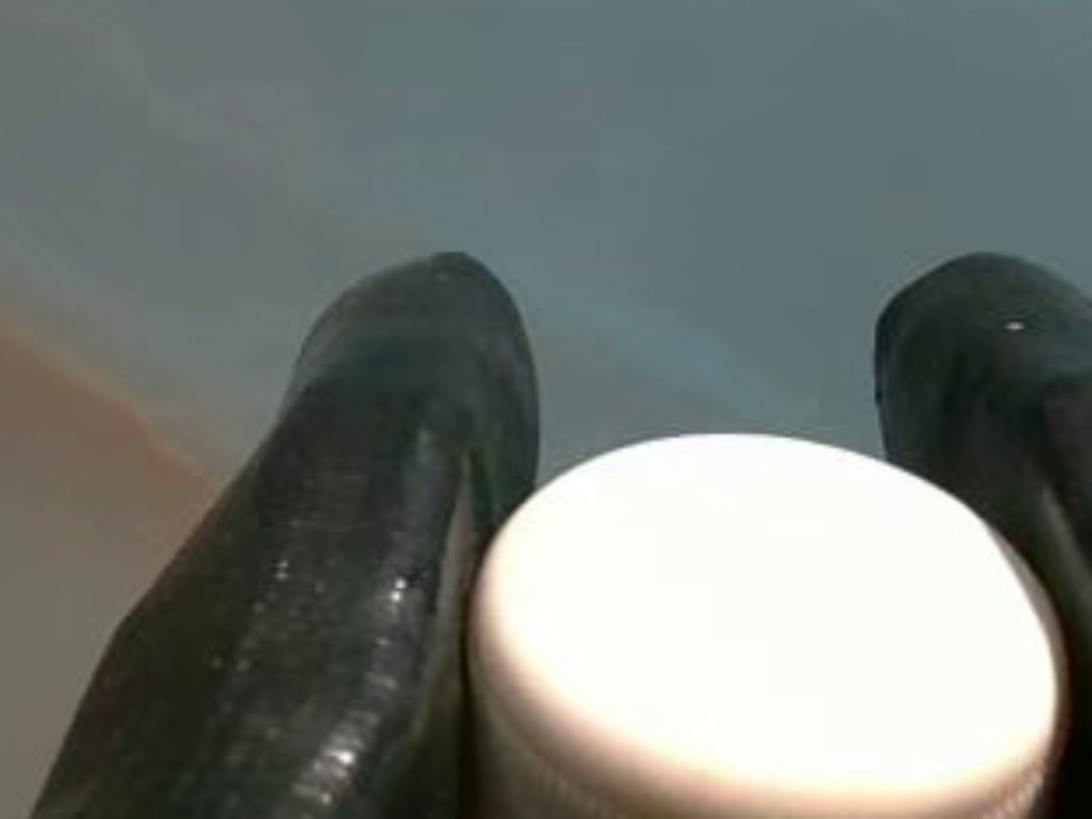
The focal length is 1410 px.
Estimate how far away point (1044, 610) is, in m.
0.066
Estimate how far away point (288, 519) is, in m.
0.066
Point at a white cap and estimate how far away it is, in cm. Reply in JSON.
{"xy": [761, 691], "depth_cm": 6.2}
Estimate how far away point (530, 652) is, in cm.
6.4
